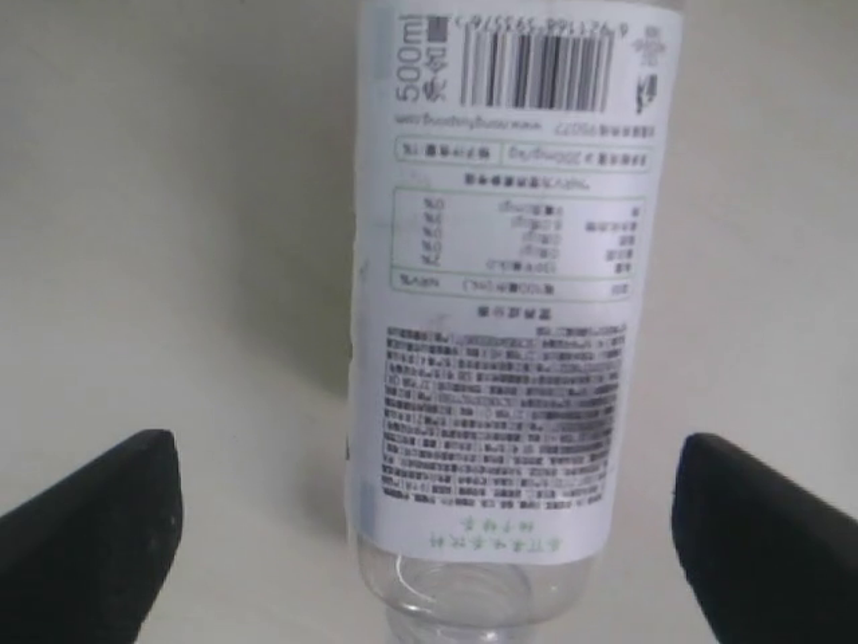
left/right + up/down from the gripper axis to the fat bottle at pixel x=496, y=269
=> 11 millimetres right, 36 millimetres up
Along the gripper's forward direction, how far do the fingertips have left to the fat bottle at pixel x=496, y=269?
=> 12 millimetres
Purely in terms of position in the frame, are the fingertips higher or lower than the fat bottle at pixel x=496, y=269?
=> lower
